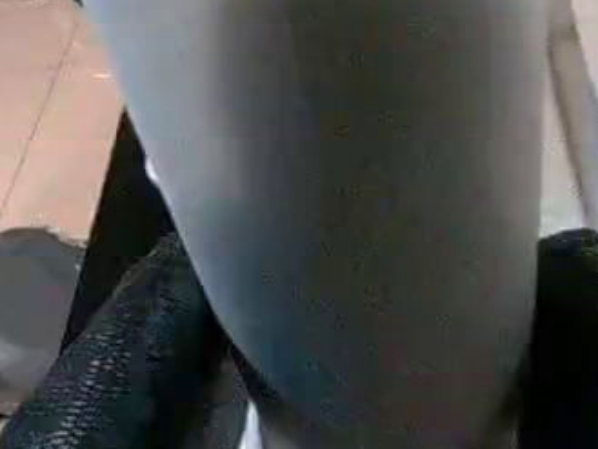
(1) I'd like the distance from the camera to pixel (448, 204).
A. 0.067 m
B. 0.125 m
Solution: A
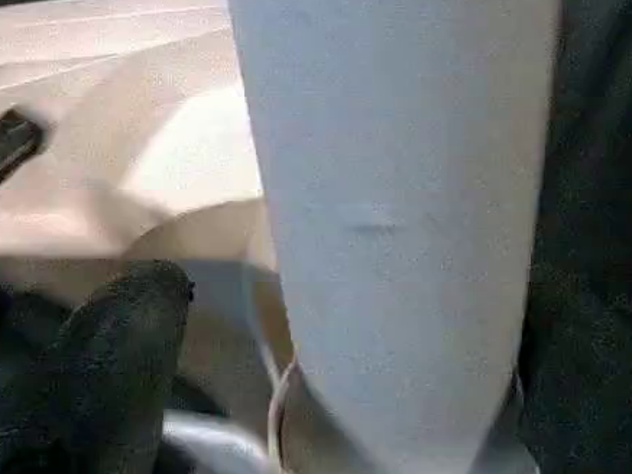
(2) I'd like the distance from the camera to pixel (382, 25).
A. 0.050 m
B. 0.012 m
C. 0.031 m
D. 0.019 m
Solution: A
